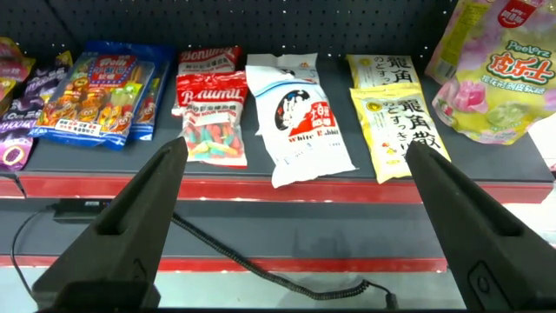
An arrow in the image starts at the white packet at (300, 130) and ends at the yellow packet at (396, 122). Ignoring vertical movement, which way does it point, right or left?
Right.

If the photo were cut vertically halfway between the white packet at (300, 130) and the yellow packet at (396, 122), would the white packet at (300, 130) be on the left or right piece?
Left.

